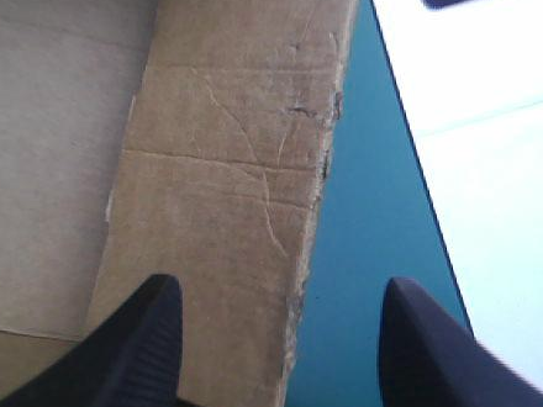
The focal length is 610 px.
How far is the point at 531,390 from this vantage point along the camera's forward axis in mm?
83

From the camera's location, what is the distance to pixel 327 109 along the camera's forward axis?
0.734 feet

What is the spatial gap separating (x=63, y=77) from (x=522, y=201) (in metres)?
0.268

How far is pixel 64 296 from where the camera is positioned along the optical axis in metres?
0.313

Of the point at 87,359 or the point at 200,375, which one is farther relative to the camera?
the point at 200,375

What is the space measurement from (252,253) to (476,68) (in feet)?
0.677

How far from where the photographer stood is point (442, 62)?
14.04 inches

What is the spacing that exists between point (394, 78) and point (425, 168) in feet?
0.182

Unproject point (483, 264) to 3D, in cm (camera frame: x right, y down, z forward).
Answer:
(12.2, 3.5, 35.6)

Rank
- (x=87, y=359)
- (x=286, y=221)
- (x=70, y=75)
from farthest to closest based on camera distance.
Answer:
(x=70, y=75)
(x=286, y=221)
(x=87, y=359)

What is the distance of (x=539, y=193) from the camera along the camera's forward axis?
364mm

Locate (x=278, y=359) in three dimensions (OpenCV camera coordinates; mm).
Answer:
(2, 55, 222)

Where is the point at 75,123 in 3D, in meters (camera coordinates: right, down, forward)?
(-0.101, -0.041, 0.315)

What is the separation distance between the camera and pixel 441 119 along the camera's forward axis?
355 millimetres

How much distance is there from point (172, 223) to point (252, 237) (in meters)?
0.043

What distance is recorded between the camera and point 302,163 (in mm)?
226

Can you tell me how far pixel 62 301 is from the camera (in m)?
0.313

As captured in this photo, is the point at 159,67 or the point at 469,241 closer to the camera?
the point at 159,67

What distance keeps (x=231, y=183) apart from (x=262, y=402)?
83 mm

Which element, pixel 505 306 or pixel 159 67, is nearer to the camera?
pixel 159 67

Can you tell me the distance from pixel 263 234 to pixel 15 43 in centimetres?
17.6

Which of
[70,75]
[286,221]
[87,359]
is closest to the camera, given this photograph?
[87,359]

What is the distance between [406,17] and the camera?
353 mm
